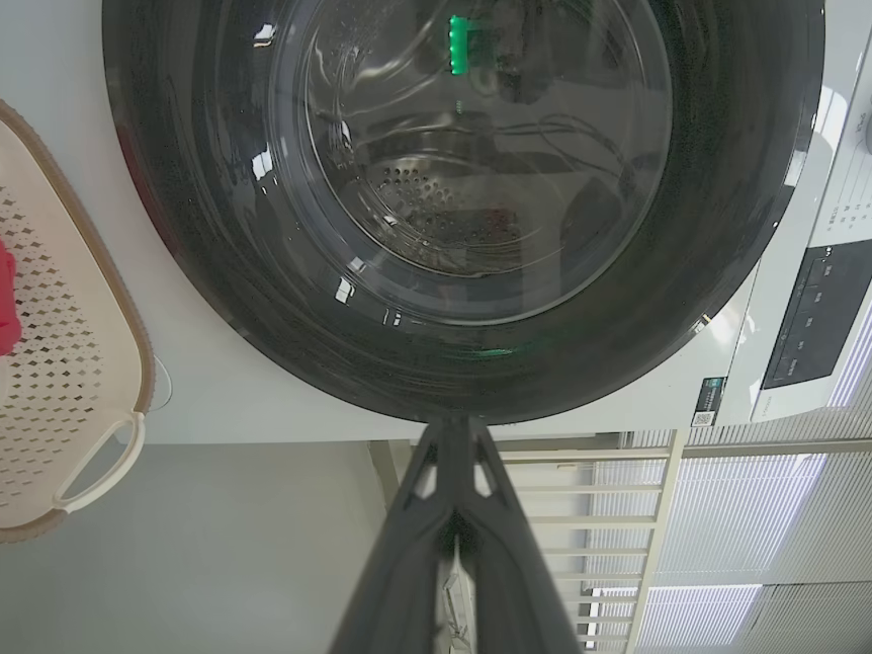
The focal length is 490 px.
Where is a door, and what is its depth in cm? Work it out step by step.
Pixel: (228, 275)
Opposite edges: (152, 208), (784, 208)
Size in pixels = 784 - 152 = 632 px
Actual size ≈ 45.0 cm
Distance from the camera = focal length * actual size / size in pixels = 490 * 45.0 / 632 = 34.9 cm
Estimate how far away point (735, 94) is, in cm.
30.2
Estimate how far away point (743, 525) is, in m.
2.00
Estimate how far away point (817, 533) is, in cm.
198.3
